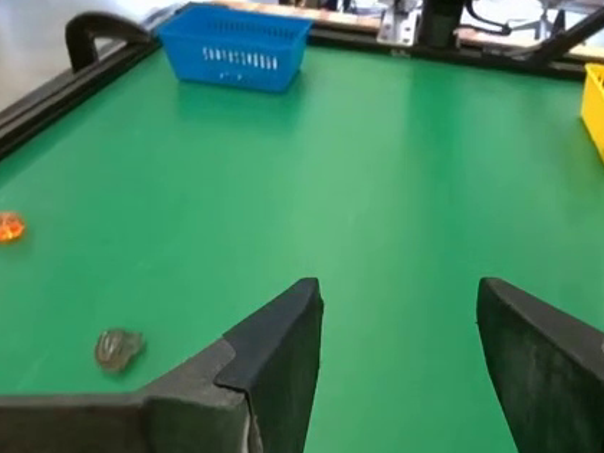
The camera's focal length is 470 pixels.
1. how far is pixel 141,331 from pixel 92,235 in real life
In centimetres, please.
10.3
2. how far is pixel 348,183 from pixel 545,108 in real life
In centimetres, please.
30.7
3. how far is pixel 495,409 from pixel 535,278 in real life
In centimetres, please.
11.8
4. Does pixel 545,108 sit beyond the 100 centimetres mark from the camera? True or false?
false
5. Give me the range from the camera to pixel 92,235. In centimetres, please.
34.3
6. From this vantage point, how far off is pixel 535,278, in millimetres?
313
